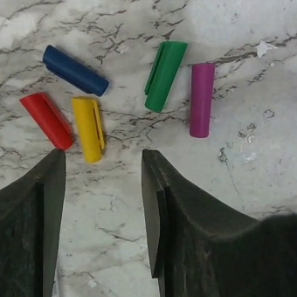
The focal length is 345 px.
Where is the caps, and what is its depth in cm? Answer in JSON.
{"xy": [90, 128], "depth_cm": 20.8}
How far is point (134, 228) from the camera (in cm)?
22.8
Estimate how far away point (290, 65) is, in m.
0.19
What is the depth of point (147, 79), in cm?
20.4
